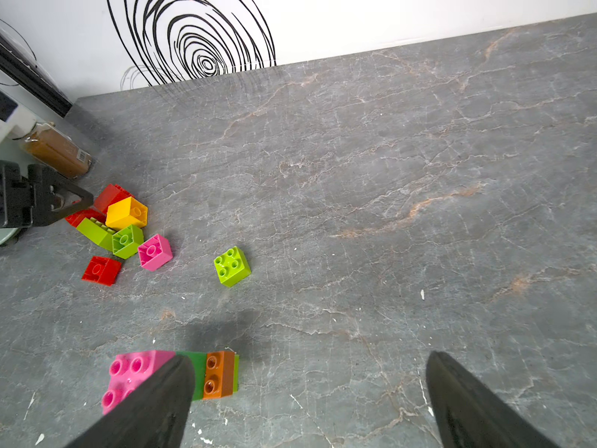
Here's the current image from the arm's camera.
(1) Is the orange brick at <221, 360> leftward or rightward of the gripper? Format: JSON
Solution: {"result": "left"}
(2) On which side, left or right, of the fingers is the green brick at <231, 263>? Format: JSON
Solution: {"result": "left"}
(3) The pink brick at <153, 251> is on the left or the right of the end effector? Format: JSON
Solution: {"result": "left"}
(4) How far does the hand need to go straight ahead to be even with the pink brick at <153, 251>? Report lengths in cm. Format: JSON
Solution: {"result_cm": 21.1}
